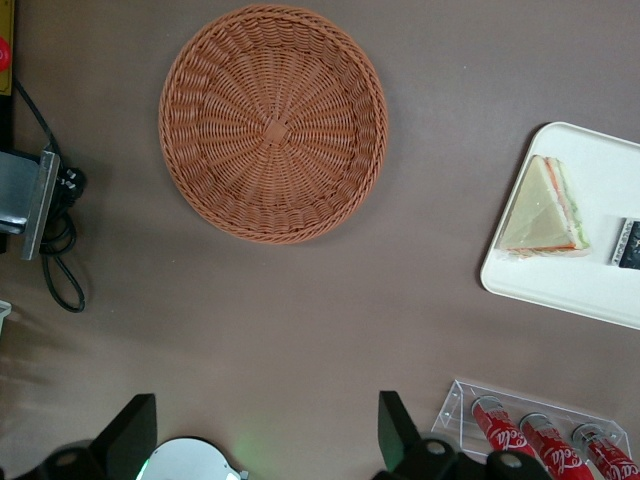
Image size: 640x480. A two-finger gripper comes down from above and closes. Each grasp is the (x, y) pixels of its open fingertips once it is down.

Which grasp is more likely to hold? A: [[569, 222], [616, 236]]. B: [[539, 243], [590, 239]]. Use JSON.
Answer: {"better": "B", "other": "slips"}

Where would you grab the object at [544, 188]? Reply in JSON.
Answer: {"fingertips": [[567, 267], [582, 205]]}

